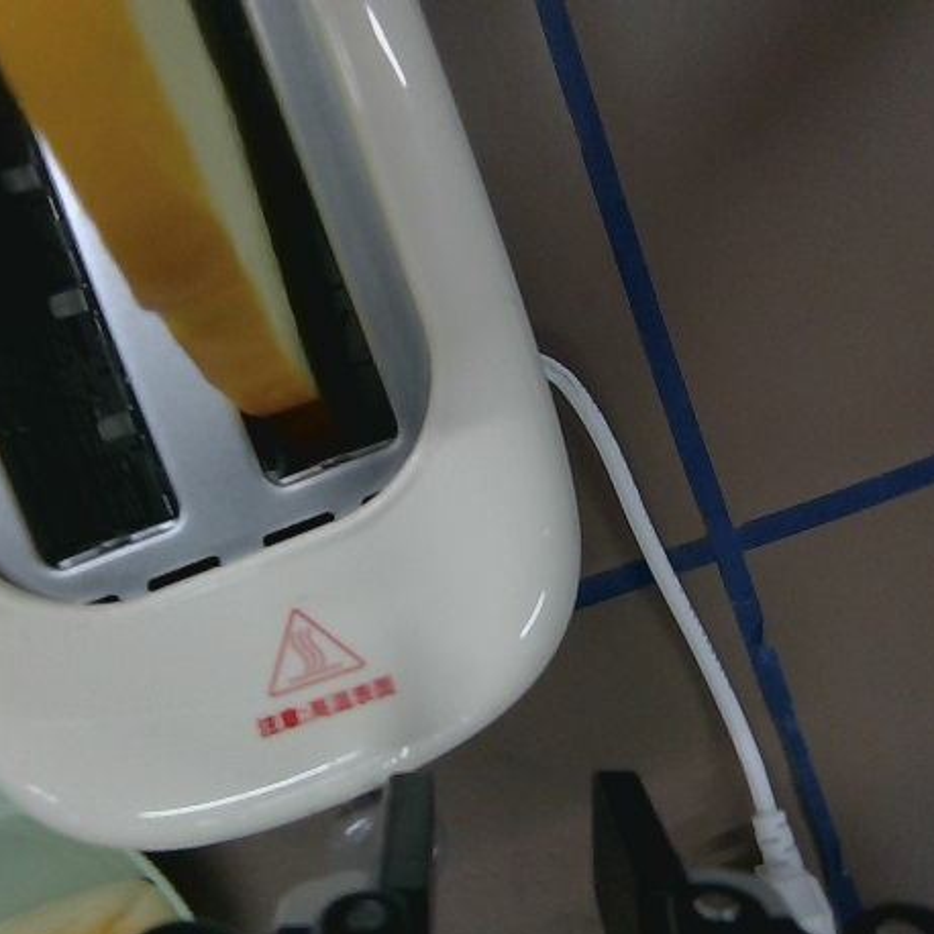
Input: From the wrist camera, does the red triangle label at x=321, y=663 show up left or right of the gripper?
Output: Left!
Input: Where along the depth axis is the red triangle label at x=321, y=663, counting from the camera? Roughly is fine.
Output: Approximately 0.19 metres.
Input: In image space from the wrist cam, does the gripper go up or down toward the red triangle label at x=321, y=663?
Output: I'd say up.
